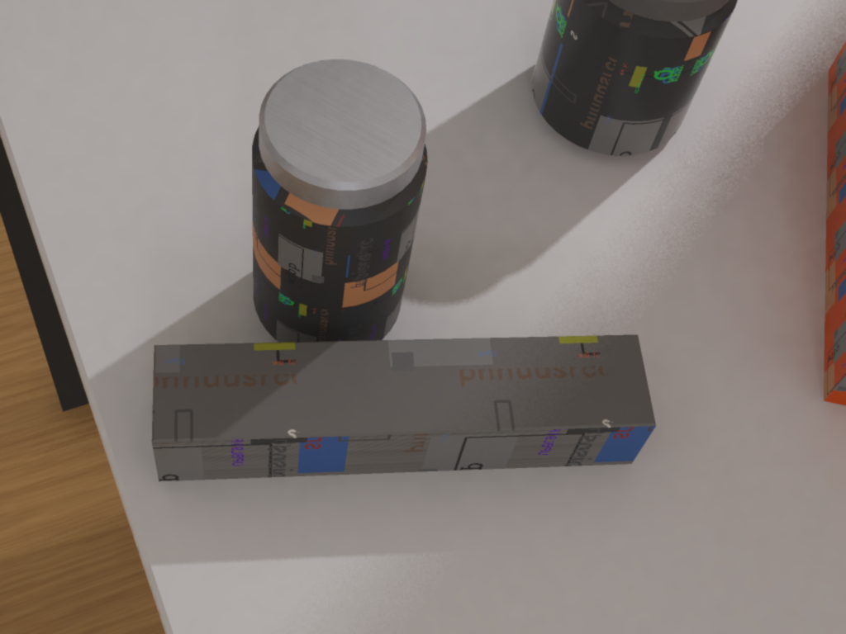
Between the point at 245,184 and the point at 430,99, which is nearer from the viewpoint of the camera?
the point at 245,184

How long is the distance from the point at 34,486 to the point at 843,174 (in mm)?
975

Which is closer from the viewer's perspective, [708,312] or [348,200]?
[348,200]

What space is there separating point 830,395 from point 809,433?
0.065 feet

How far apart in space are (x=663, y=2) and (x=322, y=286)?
7.29 inches

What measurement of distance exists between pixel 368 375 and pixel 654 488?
0.429ft

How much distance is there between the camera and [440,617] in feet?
1.545

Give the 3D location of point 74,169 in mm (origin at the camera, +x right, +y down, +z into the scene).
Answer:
(-158, -67, 556)

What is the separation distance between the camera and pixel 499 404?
47.7cm

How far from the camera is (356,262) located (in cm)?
45.4

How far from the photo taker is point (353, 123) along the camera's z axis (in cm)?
43.0

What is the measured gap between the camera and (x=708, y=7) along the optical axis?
1.687 feet

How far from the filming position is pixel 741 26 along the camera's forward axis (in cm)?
65.0

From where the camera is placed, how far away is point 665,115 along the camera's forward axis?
57.0 centimetres

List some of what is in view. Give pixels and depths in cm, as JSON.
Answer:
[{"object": "box", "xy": [397, 406], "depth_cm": 47.1}]

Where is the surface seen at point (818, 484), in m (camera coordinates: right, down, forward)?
(0.167, 0.071, 0.518)

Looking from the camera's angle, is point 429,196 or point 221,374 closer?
point 221,374

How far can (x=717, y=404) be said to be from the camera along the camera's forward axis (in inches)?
20.96
